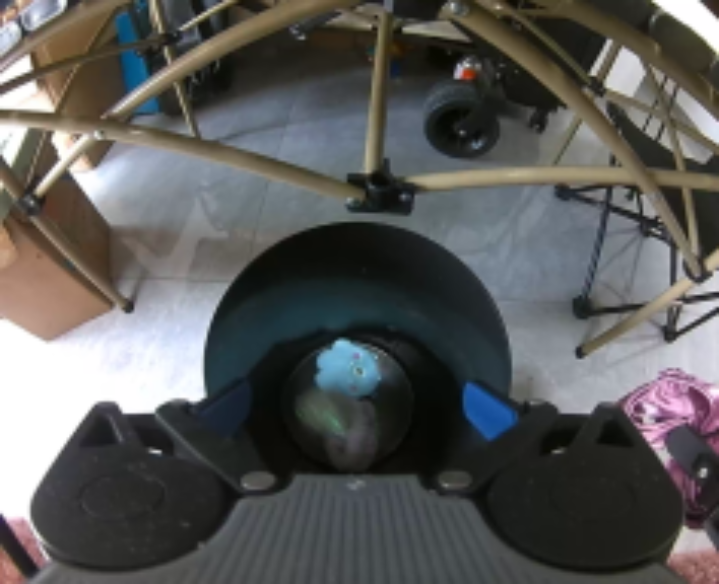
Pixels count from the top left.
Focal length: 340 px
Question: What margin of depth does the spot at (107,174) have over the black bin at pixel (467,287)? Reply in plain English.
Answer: The difference in camera distance, the spot at (107,174) minus the black bin at pixel (467,287), is 38.7cm.

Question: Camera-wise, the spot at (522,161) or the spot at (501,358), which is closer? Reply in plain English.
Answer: Between the spot at (522,161) and the spot at (501,358), the one that comes first in depth is the spot at (501,358).

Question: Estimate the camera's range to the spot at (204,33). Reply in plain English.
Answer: The depth of the spot at (204,33) is 45.0cm.

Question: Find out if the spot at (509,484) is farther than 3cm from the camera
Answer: yes

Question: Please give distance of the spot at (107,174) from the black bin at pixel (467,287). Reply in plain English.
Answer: distance from the spot at (107,174) to the black bin at pixel (467,287) is roughly 89.1cm

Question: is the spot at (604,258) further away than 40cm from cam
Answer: yes

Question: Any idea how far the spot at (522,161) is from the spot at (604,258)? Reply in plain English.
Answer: The distance of the spot at (522,161) from the spot at (604,258) is about 31.2cm.

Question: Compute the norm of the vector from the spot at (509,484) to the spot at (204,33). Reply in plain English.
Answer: The direct distance between the spot at (509,484) and the spot at (204,33) works out to 76.3cm.

